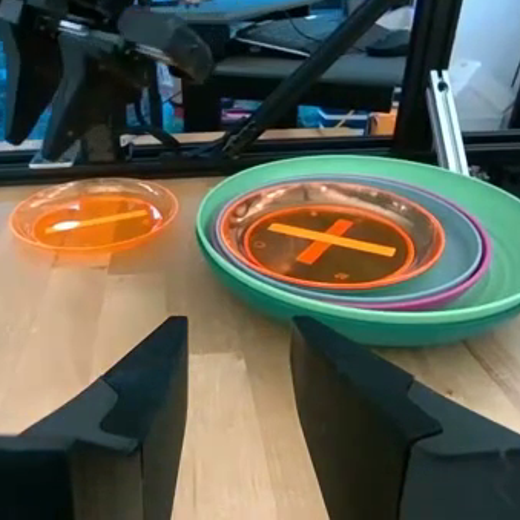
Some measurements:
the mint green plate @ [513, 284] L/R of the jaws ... right
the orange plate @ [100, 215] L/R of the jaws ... left
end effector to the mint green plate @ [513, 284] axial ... 7.1 in
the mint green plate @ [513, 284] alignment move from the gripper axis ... 7.3 in right, then 2.7 in down
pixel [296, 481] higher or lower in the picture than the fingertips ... lower
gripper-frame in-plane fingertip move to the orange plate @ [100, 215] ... 4.0 in left, then 3.1 in down
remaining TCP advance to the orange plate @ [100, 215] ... 14.6 in
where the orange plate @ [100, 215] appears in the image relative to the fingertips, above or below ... above
